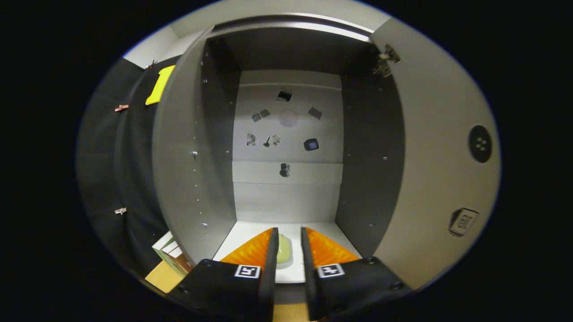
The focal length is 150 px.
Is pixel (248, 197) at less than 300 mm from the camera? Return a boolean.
false
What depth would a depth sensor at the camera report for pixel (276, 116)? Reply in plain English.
The estimated depth of pixel (276, 116) from the camera is 407 mm.
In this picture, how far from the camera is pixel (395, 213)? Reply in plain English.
In camera coordinates, pixel (395, 213) has a depth of 181 mm.
